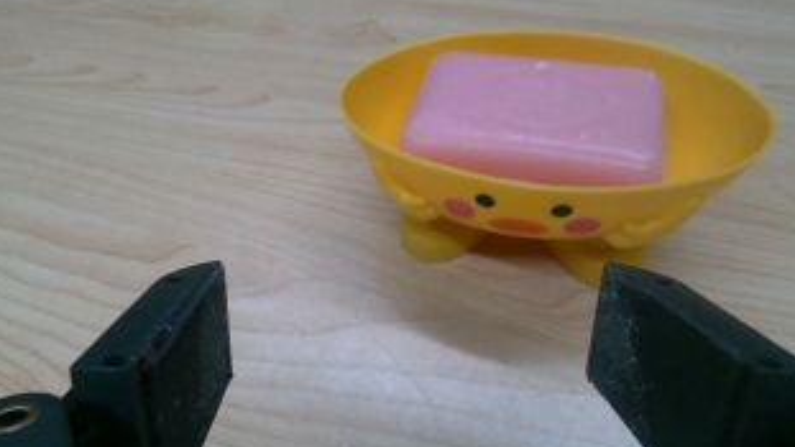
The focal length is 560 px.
Query: To move the yellow oval dish located at (722, 126) to the centre of the picture, should it be slid right or left?
Result: left
Query: A card covers exactly one half of the image, right or left. Which half must it be if the part of the yellow oval dish located at (722, 126) is hidden?
Result: right
Query: Starting from the middle of the photo, should the arm slide right or left to avoid the pink soap bar?
Result: left
Query: Of the left or right border of the picture, which does the pink soap bar sit nearer to?
Result: right
